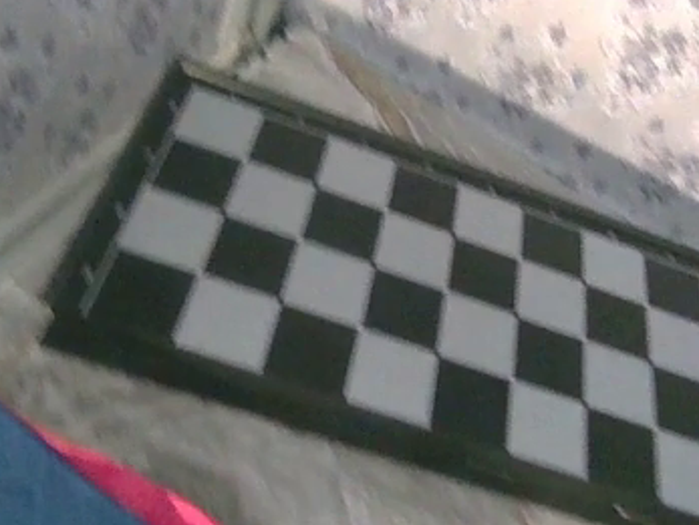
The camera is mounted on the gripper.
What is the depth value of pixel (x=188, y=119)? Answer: 425mm
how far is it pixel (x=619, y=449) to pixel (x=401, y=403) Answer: 112mm
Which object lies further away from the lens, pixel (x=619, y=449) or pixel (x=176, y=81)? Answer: pixel (x=176, y=81)
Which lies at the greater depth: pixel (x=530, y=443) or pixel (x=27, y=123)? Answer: pixel (x=27, y=123)
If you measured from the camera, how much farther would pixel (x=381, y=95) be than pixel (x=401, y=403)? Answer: 197mm
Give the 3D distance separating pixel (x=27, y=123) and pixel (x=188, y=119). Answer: 89mm
